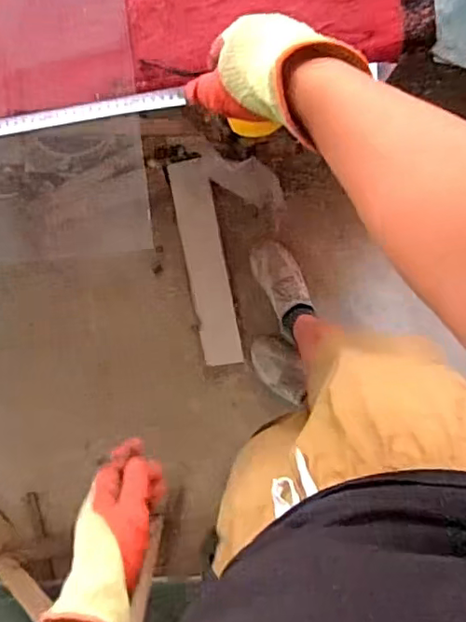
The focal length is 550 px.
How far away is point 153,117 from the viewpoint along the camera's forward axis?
1.31 metres

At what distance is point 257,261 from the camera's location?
1.33 m

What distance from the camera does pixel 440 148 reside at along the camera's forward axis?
1.026ft

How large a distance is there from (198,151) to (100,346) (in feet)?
2.12

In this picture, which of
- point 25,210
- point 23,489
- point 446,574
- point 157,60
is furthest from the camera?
point 23,489

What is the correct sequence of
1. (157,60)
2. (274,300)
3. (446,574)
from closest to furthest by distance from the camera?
(446,574) < (157,60) < (274,300)

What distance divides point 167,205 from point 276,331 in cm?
43.4

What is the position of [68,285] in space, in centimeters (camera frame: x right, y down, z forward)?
(-48.7, -7.6, 158.8)

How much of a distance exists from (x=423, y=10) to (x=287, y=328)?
869mm

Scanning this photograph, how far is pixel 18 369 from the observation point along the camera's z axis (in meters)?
1.65

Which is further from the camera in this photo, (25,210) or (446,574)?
(25,210)

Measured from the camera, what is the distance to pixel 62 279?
1583 millimetres

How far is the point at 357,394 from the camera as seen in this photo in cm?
68.7

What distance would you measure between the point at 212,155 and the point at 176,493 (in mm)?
929

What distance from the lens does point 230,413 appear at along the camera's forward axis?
1.49m

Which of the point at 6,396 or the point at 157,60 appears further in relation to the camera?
the point at 6,396

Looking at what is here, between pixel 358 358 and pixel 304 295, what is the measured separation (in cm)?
56.7

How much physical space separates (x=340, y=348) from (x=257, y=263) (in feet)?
1.86

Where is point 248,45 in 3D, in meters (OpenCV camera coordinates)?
(0.013, -0.224, 0.447)

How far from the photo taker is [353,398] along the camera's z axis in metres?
0.68

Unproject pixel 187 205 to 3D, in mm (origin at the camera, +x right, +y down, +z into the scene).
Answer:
(-118, -276, 1404)

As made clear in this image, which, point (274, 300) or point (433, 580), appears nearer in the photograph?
point (433, 580)

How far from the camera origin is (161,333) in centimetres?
155.3
